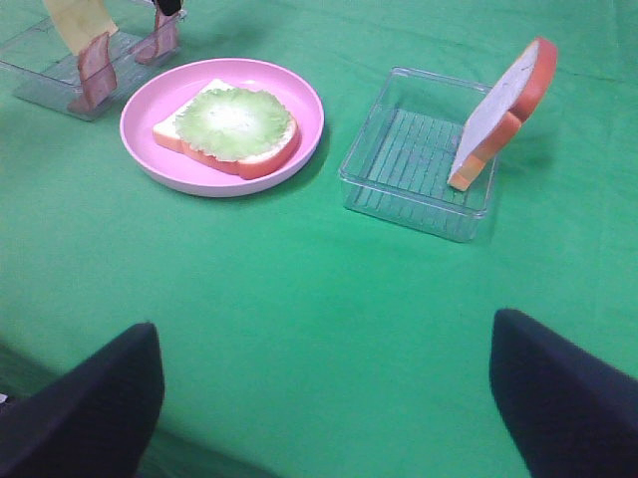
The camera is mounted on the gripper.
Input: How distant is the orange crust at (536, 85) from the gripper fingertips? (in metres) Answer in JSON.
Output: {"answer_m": 0.368}
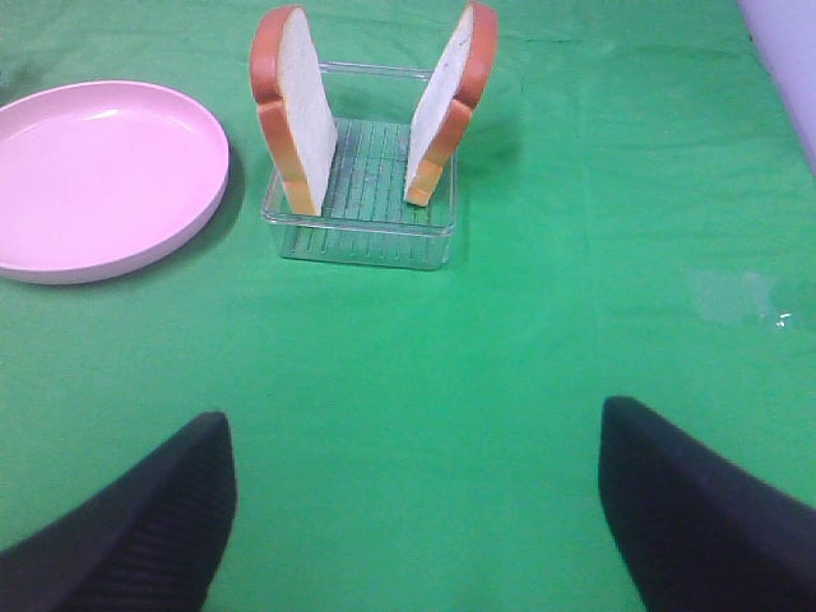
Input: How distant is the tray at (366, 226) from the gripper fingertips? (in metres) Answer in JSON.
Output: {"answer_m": 0.318}
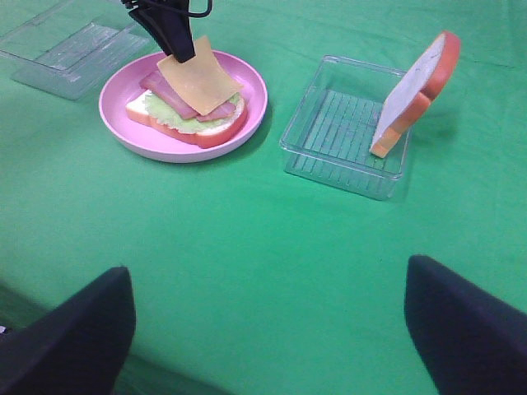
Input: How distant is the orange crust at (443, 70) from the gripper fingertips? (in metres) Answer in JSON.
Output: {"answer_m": 0.368}
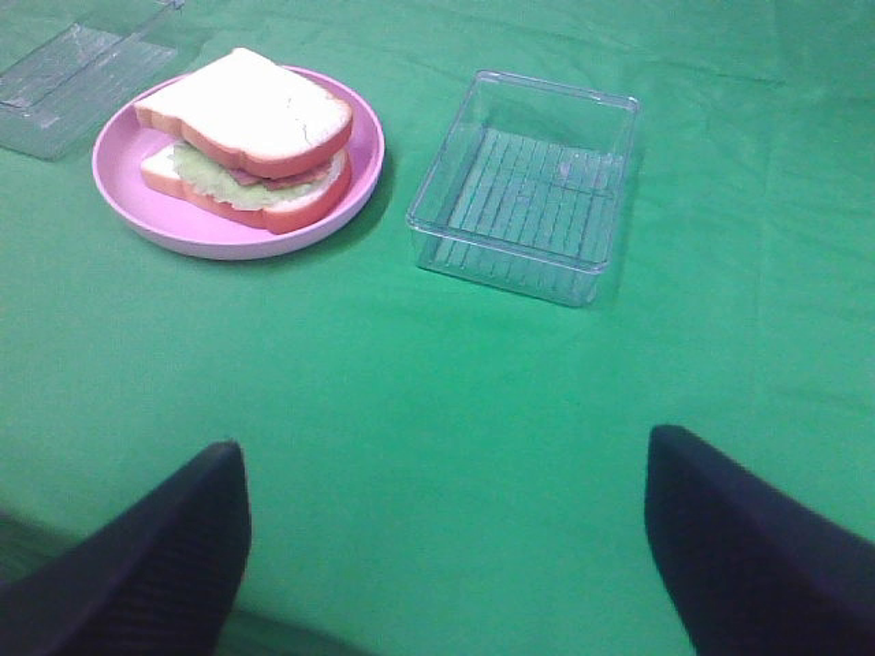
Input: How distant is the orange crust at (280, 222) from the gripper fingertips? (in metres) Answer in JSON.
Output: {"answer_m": 0.382}
